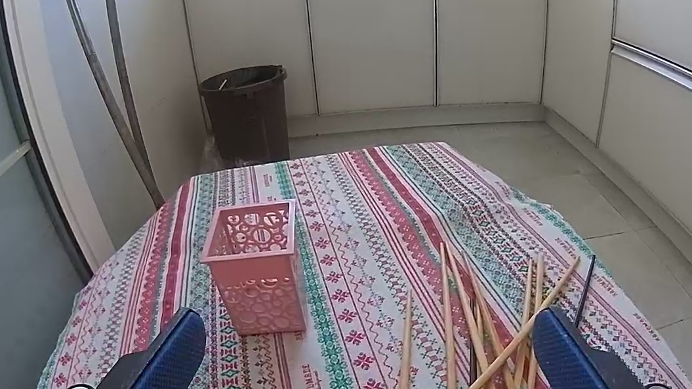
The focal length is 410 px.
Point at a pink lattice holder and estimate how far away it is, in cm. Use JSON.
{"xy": [260, 291], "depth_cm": 32.8}
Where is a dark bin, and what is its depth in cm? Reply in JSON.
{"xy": [245, 98], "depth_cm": 100.5}
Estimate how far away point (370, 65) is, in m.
1.275
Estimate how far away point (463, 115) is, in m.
1.399
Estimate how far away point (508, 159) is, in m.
1.210
